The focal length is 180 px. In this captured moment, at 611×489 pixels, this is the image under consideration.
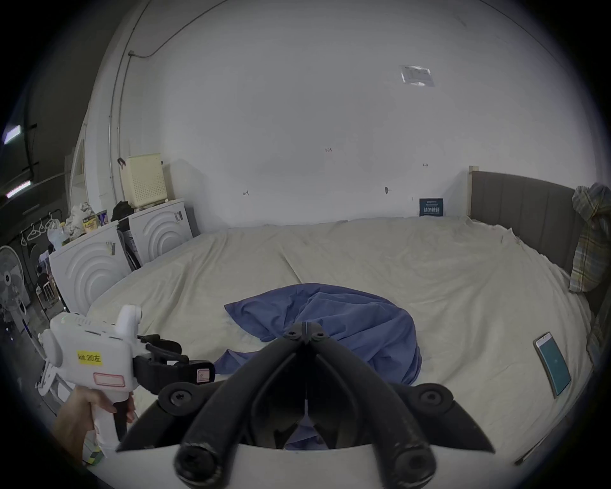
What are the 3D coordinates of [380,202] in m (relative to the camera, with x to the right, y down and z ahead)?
(0.474, -0.265, 1.058)

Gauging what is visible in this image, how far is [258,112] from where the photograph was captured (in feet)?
3.353

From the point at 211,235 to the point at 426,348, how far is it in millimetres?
1340

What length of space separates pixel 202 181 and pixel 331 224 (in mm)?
1152

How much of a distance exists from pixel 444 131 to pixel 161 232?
6.835ft

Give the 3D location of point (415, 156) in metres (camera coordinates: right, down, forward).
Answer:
(0.674, -0.542, 0.895)

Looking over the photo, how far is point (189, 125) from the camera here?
1162mm

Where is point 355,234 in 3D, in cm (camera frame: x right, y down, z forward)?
(23.4, -4.9, 81.7)

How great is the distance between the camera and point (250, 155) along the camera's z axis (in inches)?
45.56

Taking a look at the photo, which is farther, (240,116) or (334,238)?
(240,116)

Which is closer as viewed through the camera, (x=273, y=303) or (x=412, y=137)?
(x=273, y=303)

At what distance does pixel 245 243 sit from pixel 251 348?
2.203 ft

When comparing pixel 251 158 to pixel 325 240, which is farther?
pixel 251 158

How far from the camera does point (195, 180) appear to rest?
1.351m

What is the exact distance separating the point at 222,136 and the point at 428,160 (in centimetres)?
146.2

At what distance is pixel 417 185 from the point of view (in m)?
0.957

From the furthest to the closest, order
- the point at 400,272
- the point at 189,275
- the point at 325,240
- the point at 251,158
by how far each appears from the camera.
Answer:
1. the point at 251,158
2. the point at 325,240
3. the point at 189,275
4. the point at 400,272

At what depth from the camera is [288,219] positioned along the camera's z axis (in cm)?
125.6

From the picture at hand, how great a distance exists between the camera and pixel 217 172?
1.271m

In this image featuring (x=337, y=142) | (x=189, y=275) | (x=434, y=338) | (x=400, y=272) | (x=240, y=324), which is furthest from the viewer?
(x=337, y=142)

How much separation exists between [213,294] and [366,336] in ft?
1.476

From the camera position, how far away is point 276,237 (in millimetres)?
926

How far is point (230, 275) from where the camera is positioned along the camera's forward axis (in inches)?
23.48
